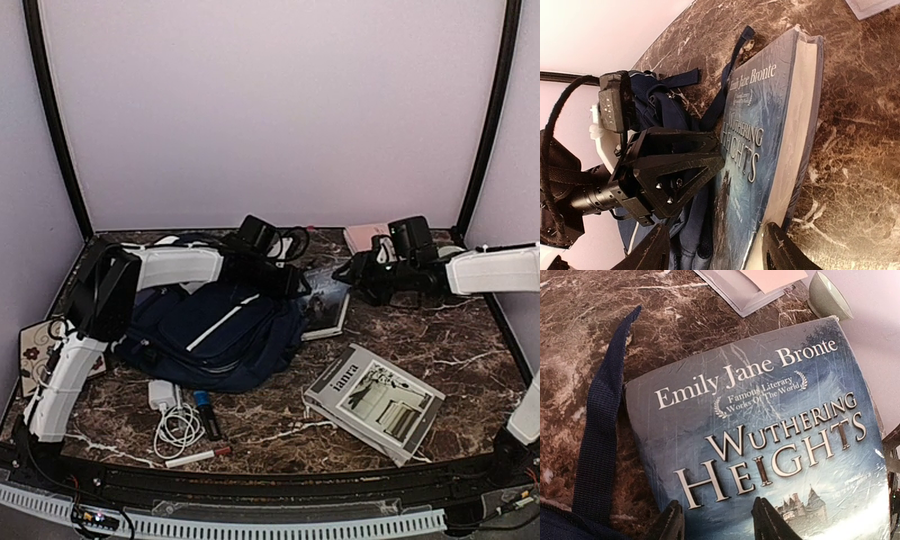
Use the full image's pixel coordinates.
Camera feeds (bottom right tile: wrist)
Does the TCP fall short of the bowl at (829, 295) after 0.1 meters along its heading?
=> yep
Can you confirm the bowl at (829, 295) lies to the right of the end effector?
=> yep
Please report the up or down distance, in the wrist camera image, between the gripper's pointing line and the bowl at (829, 295).
=> up 0.158 meters
